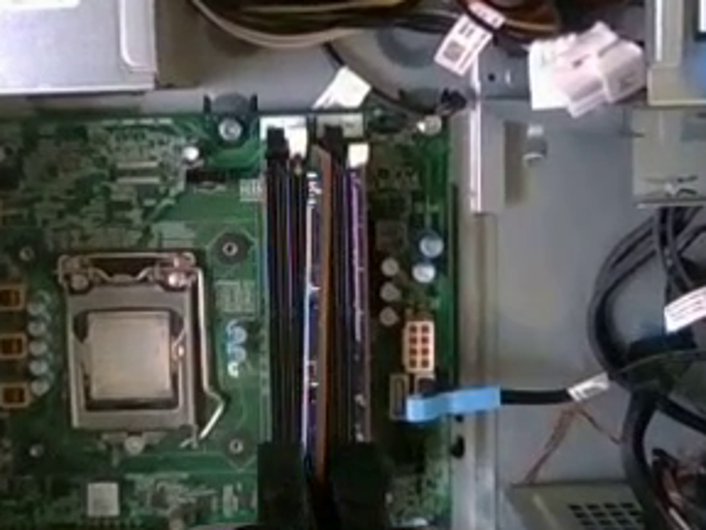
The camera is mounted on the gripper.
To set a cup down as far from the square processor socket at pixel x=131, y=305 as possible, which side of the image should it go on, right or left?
right
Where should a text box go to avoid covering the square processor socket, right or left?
right
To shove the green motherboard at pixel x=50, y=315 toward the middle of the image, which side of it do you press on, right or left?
left
